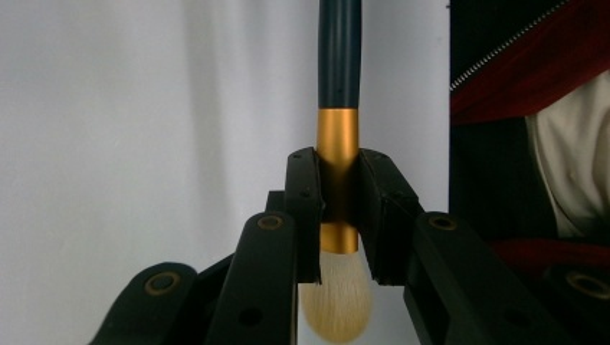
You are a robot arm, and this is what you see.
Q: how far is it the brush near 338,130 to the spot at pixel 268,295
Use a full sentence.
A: The vector from the brush near 338,130 to the spot at pixel 268,295 has a length of 4.7 centimeters.
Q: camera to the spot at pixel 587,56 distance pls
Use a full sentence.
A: From the viewpoint of this photo, the spot at pixel 587,56 is 17.6 centimeters away.
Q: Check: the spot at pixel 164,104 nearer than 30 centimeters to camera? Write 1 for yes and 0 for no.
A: 1
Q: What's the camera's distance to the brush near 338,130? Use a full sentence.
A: The camera is separated from the brush near 338,130 by 8.3 centimeters.
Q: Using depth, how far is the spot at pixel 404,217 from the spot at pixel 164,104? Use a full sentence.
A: The estimated distance from the spot at pixel 164,104 to the spot at pixel 404,217 is 15.1 centimeters.
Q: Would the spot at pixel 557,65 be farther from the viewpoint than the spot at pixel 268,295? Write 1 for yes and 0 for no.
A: 1
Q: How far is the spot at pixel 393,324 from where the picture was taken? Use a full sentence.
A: Seen from the camera, the spot at pixel 393,324 lies at a depth of 22.3 centimeters.
